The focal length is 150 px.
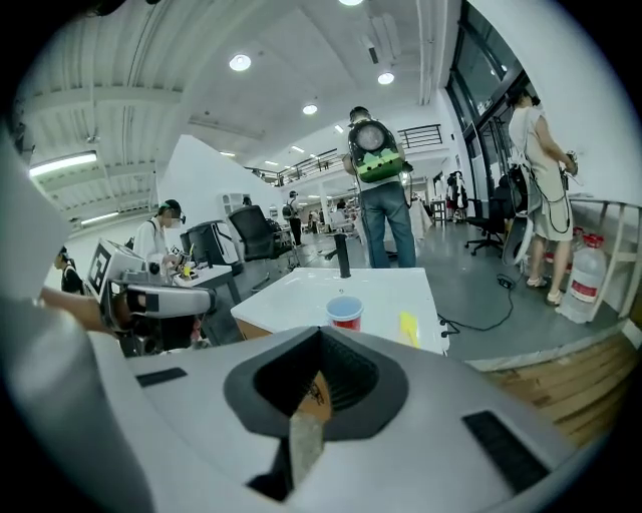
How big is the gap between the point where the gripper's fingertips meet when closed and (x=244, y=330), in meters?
0.522

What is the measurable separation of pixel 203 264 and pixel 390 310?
180.4 centimetres

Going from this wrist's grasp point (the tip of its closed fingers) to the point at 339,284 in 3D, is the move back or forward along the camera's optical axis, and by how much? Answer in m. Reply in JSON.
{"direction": "forward", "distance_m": 0.473}

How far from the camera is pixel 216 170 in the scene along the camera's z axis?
3.394 metres

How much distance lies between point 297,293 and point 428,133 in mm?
6894

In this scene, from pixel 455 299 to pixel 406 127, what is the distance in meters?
6.375

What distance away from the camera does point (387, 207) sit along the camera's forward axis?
3.806 feet

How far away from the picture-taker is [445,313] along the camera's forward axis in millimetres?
826

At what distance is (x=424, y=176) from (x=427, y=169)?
1.003ft

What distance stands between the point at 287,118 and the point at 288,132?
0.569 meters

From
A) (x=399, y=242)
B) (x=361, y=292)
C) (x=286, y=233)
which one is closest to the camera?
(x=361, y=292)

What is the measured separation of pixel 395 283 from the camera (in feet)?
1.579

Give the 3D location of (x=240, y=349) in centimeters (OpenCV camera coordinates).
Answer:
(-4.1, 4.9, 6.4)

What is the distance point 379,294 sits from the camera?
17.85 inches

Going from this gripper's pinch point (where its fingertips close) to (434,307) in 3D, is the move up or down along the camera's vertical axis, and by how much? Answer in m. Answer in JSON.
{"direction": "down", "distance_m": 0.083}

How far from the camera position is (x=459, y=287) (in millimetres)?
1036

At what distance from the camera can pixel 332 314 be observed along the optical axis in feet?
0.871

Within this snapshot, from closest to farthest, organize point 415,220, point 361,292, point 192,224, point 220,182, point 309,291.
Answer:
point 361,292 < point 309,291 < point 415,220 < point 192,224 < point 220,182

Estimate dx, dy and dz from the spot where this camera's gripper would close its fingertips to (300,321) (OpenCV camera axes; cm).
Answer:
(-5.0, 14.3, 30.1)

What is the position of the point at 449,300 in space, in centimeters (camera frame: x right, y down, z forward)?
(100.9, 37.0, 93.7)

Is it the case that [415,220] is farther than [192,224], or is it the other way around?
[192,224]

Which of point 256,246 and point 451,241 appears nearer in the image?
point 256,246

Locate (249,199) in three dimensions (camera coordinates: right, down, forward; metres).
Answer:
(-2.140, -1.595, 4.181)

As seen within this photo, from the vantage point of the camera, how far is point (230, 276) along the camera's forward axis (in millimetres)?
1153

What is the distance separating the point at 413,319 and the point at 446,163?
21.029ft

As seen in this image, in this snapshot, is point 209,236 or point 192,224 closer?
point 209,236

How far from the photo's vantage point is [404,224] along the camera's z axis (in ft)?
3.754
